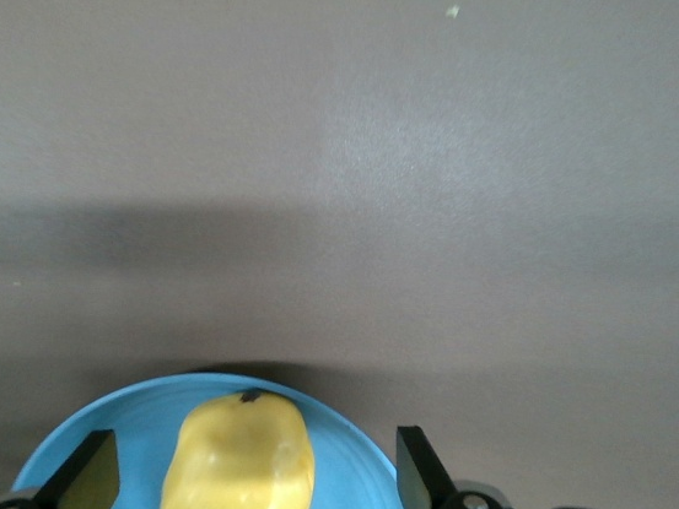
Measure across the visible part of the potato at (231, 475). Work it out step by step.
Real size ~ 5.8 cm
Endpoints: (167, 475), (314, 475)
Size in the image = 314 - 167 = 147 px
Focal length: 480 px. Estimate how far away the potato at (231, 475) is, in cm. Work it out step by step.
Depth = focal length * real size / size in the image = 480 * 5.8 / 147 = 18.9 cm
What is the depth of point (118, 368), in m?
0.227
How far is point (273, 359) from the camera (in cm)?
22.4
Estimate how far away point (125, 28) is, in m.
0.205
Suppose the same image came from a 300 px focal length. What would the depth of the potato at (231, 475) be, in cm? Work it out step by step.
Depth = focal length * real size / size in the image = 300 * 5.8 / 147 = 11.8 cm
